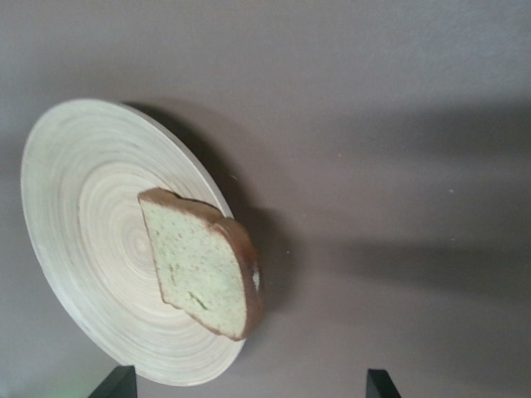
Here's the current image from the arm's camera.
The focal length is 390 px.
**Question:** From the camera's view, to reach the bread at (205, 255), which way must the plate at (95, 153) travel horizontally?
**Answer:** right

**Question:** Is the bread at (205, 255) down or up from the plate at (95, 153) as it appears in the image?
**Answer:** down

